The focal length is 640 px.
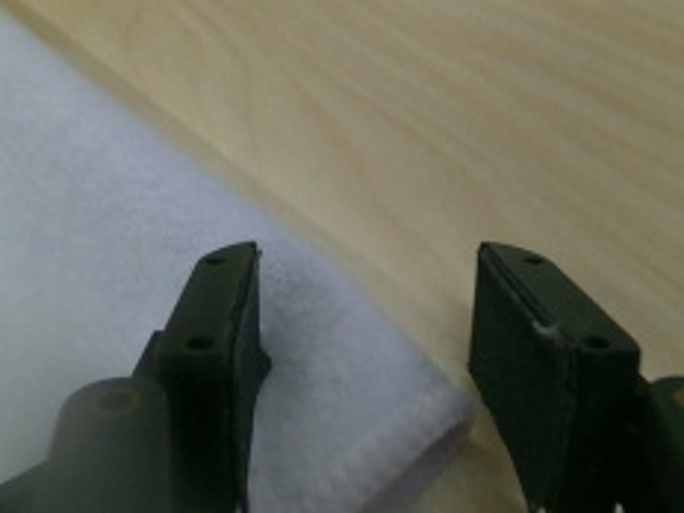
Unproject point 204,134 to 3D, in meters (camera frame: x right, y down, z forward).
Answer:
(-0.034, -0.030, 0.155)

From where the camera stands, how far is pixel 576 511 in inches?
2.98

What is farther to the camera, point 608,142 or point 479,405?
point 608,142

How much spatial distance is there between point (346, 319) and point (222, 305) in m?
0.031

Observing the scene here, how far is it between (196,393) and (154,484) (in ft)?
0.052

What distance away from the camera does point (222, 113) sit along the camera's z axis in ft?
0.513

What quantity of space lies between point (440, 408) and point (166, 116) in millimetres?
104

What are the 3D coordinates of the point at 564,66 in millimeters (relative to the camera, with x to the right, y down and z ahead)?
(52, -45, 153)

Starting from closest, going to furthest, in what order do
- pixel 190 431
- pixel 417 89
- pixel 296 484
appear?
pixel 190 431 → pixel 296 484 → pixel 417 89

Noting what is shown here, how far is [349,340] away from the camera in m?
0.105

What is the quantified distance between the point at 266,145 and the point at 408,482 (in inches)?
3.39

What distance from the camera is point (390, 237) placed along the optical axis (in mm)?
140

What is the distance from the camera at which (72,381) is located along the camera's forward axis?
0.379 feet

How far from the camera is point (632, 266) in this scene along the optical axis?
0.438ft

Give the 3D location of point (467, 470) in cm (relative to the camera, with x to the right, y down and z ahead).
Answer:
(1.9, 3.2, 9.7)

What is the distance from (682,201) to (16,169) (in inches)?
6.05

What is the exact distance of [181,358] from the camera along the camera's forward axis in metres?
0.071

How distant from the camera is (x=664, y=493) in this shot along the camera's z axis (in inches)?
2.48

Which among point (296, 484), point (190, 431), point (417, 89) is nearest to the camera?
point (190, 431)

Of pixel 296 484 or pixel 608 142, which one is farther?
pixel 608 142

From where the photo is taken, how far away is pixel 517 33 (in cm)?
15.8

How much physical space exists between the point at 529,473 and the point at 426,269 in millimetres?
61
